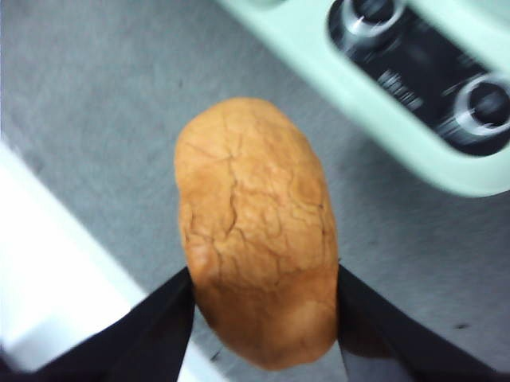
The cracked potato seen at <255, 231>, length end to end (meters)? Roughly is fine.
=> 0.09 m
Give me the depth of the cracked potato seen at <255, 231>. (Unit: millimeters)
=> 103 mm
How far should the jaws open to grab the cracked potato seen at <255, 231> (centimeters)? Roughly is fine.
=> 5 cm
